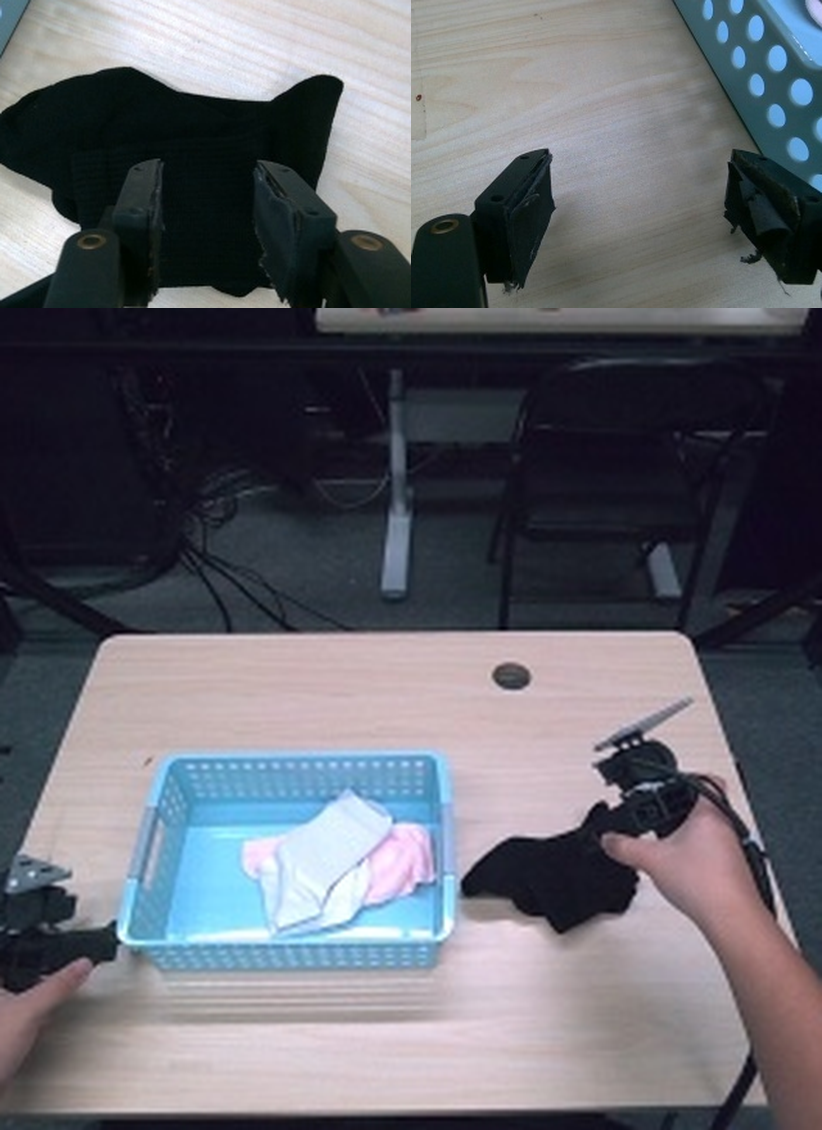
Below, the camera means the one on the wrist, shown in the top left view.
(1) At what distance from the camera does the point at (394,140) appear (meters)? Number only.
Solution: 0.194
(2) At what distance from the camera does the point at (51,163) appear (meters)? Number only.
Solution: 0.185
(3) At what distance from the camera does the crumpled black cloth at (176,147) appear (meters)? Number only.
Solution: 0.182
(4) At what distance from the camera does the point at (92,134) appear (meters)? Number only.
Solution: 0.186
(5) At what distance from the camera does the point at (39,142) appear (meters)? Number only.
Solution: 0.185
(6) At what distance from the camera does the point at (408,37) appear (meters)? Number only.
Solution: 0.201
